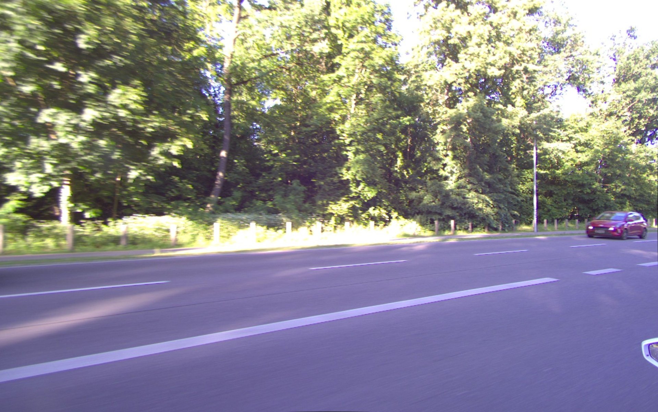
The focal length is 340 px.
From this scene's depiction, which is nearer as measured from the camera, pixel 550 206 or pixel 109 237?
pixel 109 237

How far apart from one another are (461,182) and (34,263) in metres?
23.0

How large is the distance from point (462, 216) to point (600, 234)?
293 inches

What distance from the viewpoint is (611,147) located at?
35.0m

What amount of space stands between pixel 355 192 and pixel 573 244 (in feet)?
35.0

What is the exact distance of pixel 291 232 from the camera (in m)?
16.7

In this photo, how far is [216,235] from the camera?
554 inches

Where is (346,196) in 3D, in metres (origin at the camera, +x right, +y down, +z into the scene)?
(0.84, -0.65, 19.45)

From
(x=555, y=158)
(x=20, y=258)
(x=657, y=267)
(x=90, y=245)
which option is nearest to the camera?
(x=20, y=258)

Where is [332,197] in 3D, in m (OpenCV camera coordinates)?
(0.07, -0.60, 18.46)

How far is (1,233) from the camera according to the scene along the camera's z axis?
18.2 feet

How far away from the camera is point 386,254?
10022mm

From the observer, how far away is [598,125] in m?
34.9

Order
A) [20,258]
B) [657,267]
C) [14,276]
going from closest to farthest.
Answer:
[20,258] < [14,276] < [657,267]

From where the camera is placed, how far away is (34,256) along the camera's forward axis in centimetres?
593

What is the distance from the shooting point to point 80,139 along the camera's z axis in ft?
33.5

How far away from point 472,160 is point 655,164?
34853 mm

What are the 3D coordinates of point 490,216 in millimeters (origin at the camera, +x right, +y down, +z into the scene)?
(10895, 495, 23108)

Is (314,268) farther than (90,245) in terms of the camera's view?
No

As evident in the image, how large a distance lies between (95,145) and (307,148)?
475 inches

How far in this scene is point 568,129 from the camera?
31.0 metres

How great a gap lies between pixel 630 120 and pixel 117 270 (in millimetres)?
47523

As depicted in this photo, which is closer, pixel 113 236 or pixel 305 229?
pixel 113 236
